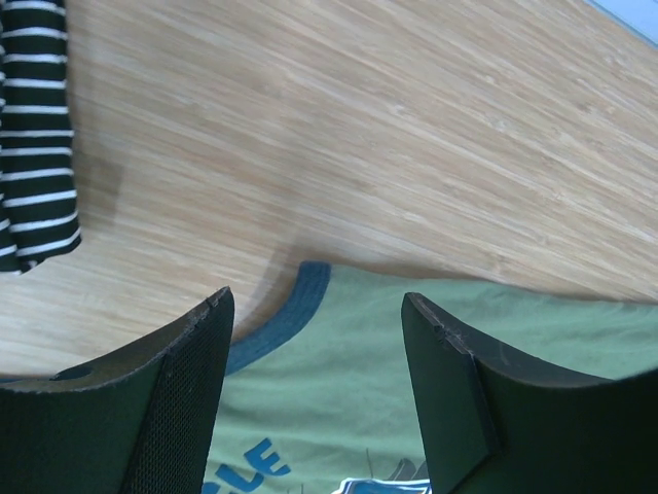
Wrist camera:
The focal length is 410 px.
**please estimate depth for the surface at (128, 119)
I need it in mm. Tell me briefly.**
Around 186 millimetres.

**Estimate the camera's range to the surface at (430, 242). I need it in mm. Answer in a sentence.**
The camera is 238 millimetres from the surface at (430, 242).

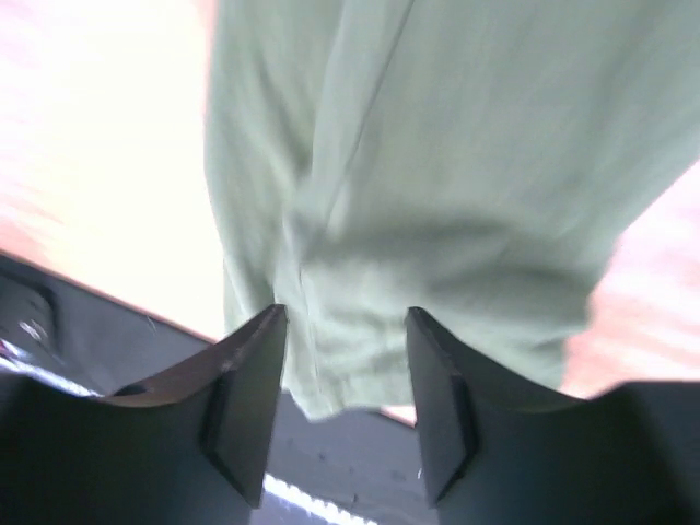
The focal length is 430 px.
**please estimate depth for the surface at (294, 245)
I need it in mm. Tell me briefly.**
Around 242 millimetres.

**Estimate the camera's range to the surface at (462, 395). I need it in mm. Answer in a sentence.**
The camera is 76 millimetres from the surface at (462, 395).

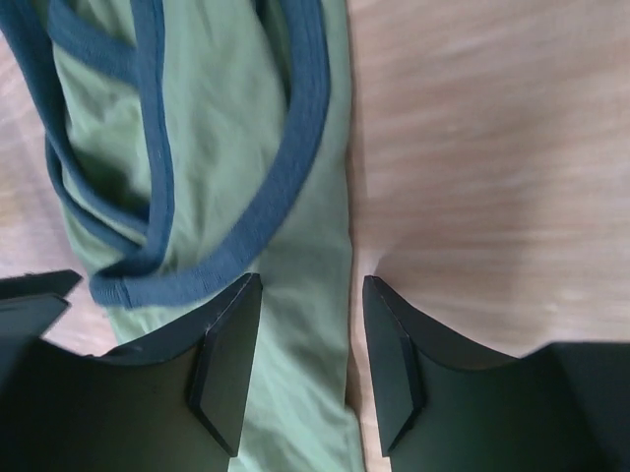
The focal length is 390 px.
**please estimate depth for the surface at (77, 249)
I need it in mm. Tell me briefly.**
Around 235 millimetres.

**Estimate the camera's range to the surface at (178, 327). I need it in mm. Answer in a sentence.**
The camera is 90 millimetres from the surface at (178, 327).

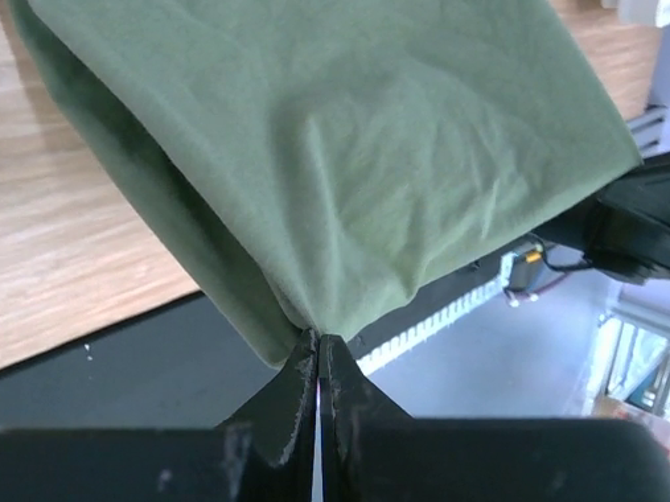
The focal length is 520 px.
**please estimate depth for the surface at (299, 185)
I need it in mm. Tell me briefly.**
Around 208 millimetres.

**Estimate the camera's range to the surface at (212, 182). I need it in mm. Answer in a sentence.**
The camera is 177 millimetres from the surface at (212, 182).

